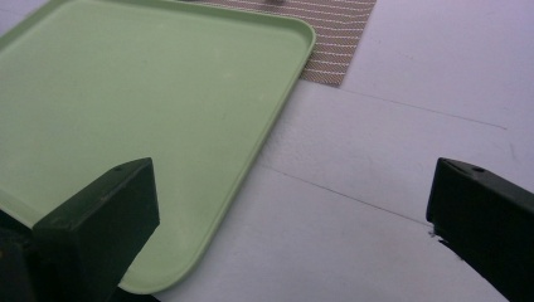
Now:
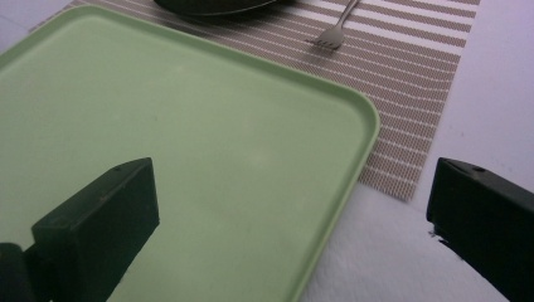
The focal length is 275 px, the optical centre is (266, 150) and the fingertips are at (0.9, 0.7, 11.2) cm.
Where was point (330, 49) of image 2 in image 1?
out of view
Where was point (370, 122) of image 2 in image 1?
[309, 39]
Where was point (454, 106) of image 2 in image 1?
[375, 24]
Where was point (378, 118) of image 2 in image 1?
[315, 35]
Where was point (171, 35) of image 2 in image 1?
[152, 3]
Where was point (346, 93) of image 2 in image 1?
[292, 23]
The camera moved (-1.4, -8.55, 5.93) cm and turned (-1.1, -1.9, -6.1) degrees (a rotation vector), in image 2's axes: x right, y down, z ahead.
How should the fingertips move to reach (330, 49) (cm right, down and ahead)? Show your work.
In image 1: out of view, so can't triangulate
Depth ≈ 25.5 cm
Right of the camera = (x − centre x) × depth / focal length = (330 − 266) × 25.5 / 275 = 5.9 cm
Down from the camera = (y − centre y) × depth / focal length = (49 − 150) × 25.5 / 275 = -9.4 cm
Offset = (right, down, depth) − fingertips = (5.9, -9.4, 25.5) − (0.9, 0.7, 11.2) = (5.0, -10.1, 14.3) cm
Between the fingers? no
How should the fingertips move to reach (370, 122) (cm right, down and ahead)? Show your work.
In image 1: (309, 39)
Lens distortion: small
Without the rotation = (309, 39) rotated by (1.1, 1.9, 6.1) degrees = (331, 38)
Disparity in y = 38 − 122 = -84 px
Pixels from centre = 38 − 150 = -112 px
Depth = (focal length × move down − pixels from centre × move ahead) / disparity = (275 × (-8.55) − (-112) × 5.93) / (-84) = (-2351.25 − (-664.16)) / (-84) = -1687.09 / (-84) = 20.1 cm
Right of the camera = (x − centre x) × depth / focal length = (370 − 266) × 20.1 / 275 = 7.6 cm
Down from the camera = (y − centre y) × depth / focal length = (122 − 150) × 20.1 / 275 = -2.0 cm
Offset = (right, down, depth) − fingertips = (7.6, -2.0, 20.1) − (0.9, 0.7, 11.2) = (6.7, -2.7, 8.9) cm
Between the fingers? no
